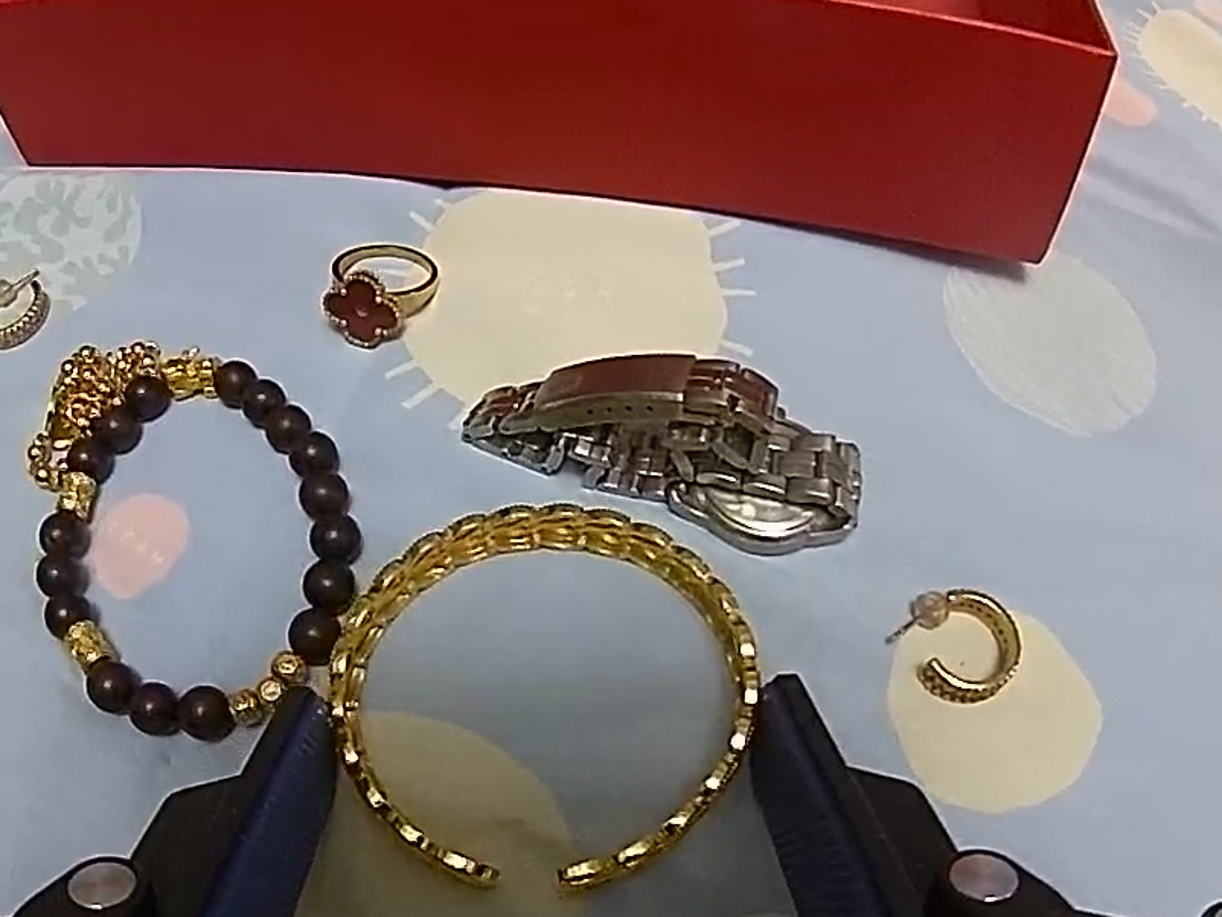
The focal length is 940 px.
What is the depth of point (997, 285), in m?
0.17
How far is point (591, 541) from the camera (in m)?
0.14
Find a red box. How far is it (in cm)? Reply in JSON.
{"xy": [581, 11], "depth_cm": 14.4}
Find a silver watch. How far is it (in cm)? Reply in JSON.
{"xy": [700, 437], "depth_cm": 13.7}
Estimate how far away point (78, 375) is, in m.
0.16
